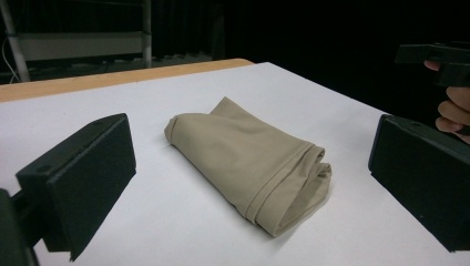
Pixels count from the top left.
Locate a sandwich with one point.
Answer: not in this picture
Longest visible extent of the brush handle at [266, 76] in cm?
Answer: not in frame
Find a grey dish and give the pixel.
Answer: not in the image
